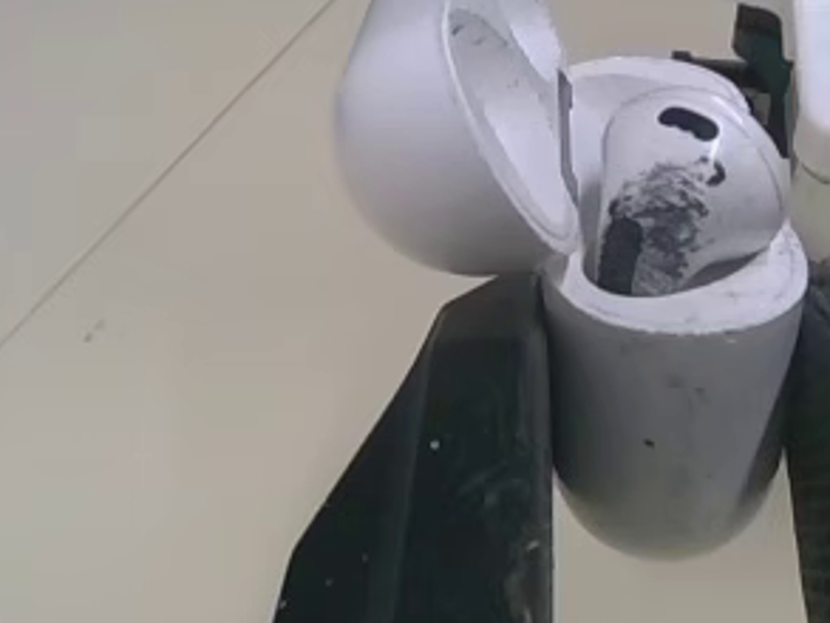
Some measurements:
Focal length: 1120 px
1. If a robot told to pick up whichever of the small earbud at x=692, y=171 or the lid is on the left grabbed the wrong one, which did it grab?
the small earbud
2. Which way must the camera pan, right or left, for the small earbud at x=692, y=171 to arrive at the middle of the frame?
right
